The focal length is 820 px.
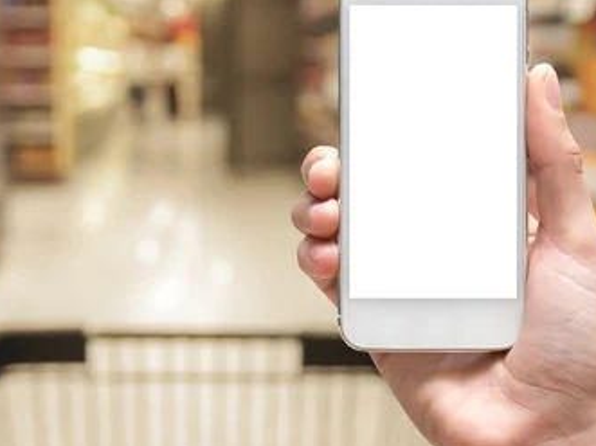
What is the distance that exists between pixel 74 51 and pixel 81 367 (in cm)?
753

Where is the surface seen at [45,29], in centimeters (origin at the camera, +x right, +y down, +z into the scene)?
(-232, -178, 728)

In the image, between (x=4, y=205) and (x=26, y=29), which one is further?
(x=26, y=29)

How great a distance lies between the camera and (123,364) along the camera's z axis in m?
2.57

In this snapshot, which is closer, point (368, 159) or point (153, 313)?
point (368, 159)

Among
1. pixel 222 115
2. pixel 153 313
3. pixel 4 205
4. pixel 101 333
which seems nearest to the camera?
pixel 101 333

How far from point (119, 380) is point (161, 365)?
1384mm

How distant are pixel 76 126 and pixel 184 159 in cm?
153

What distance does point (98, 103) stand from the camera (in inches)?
416

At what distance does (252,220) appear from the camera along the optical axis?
221 inches

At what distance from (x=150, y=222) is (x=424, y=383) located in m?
4.85

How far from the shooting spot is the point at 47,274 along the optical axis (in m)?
4.00

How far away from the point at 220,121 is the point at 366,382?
14.9 metres

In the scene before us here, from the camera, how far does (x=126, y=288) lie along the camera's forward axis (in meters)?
3.76

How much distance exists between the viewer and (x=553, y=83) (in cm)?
67

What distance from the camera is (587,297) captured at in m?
0.68

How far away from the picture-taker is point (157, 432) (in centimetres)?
219

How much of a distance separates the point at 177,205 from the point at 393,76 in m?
5.53

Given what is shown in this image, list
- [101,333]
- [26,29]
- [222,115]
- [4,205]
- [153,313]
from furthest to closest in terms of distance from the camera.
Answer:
[222,115]
[26,29]
[4,205]
[153,313]
[101,333]

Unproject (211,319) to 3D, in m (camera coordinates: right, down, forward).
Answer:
(-0.35, 0.39, 3.34)

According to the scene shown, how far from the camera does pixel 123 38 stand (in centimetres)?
1726

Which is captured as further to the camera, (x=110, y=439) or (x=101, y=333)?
(x=110, y=439)

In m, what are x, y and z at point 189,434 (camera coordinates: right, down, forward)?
(-0.28, 0.55, 2.16)
